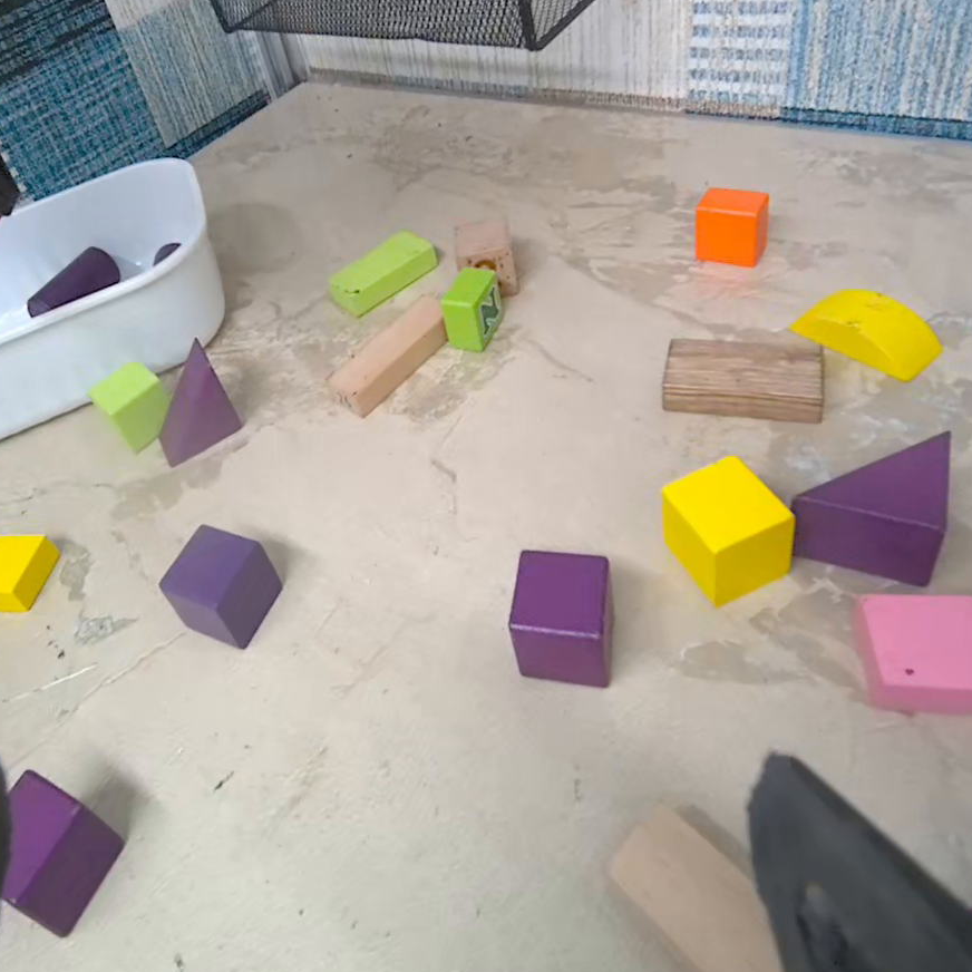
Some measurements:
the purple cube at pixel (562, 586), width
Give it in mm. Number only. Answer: 31
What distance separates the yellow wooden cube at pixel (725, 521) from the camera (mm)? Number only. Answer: 248
